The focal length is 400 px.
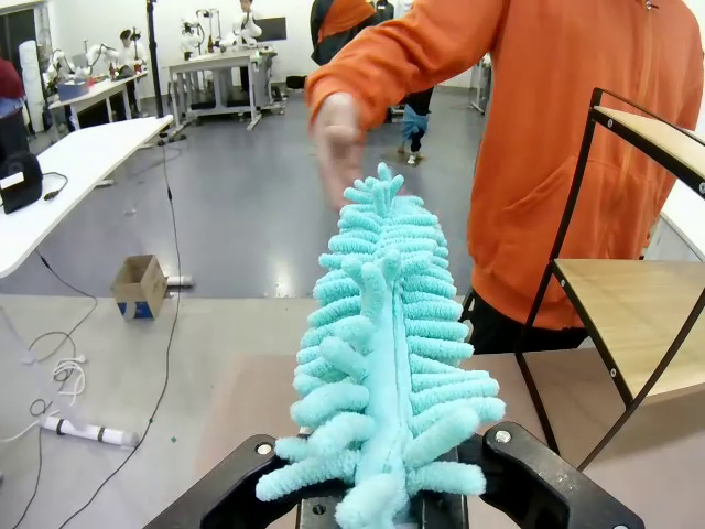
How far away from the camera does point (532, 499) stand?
0.260 ft

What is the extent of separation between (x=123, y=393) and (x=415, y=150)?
3117 millimetres

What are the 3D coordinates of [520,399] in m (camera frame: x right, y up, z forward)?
(0.209, -0.161, 0.452)

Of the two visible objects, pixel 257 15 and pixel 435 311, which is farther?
pixel 257 15

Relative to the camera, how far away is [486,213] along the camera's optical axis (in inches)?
24.56

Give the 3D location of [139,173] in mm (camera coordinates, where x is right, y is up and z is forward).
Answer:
(-2065, 935, 3407)

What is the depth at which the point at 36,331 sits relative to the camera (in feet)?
5.588

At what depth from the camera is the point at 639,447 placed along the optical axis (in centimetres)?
37.2

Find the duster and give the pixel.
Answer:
(380, 353)

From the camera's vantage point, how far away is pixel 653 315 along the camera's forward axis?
33.5cm

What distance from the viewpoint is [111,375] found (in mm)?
1528

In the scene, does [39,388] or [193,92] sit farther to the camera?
[193,92]

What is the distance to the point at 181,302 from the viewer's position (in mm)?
1948

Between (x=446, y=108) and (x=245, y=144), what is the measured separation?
9.972 feet

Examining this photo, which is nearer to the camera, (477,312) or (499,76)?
(499,76)

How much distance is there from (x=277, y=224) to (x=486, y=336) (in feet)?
6.833

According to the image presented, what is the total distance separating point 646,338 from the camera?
0.310 metres

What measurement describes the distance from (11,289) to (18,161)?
5.683 feet
